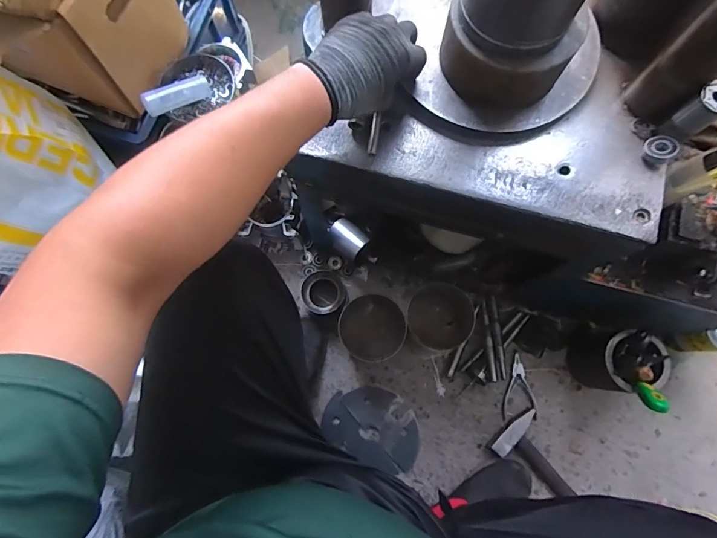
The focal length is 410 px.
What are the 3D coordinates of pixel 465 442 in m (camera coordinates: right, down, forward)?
(0.219, 0.355, 0.842)

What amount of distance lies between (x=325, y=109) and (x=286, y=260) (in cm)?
57.5

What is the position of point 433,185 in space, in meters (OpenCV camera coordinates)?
(0.090, -0.101, 0.494)

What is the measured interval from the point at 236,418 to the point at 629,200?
20.25 inches

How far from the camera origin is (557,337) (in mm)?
849

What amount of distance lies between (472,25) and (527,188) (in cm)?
19.0

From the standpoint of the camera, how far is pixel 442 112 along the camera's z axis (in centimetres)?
49.6

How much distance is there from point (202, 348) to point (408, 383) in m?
0.539

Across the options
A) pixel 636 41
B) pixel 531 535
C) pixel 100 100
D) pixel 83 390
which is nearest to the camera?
pixel 83 390

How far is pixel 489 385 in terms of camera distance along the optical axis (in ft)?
2.834

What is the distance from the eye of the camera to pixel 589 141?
50.5 centimetres

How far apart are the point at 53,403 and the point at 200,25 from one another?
0.730m

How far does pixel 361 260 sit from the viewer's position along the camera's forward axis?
85.1cm

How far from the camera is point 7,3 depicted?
1.423 feet

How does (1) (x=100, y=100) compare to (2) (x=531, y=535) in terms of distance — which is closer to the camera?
(2) (x=531, y=535)

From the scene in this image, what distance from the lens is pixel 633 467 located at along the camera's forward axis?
828 millimetres

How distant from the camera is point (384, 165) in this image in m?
0.500

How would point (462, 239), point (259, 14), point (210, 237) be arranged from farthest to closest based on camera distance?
point (259, 14) > point (462, 239) > point (210, 237)

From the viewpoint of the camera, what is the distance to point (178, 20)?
676 millimetres

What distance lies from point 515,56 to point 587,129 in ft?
0.497

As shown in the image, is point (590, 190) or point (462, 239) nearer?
point (590, 190)

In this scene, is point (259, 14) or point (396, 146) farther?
point (259, 14)

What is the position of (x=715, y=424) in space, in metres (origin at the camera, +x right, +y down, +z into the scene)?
(0.729, 0.318, 0.839)
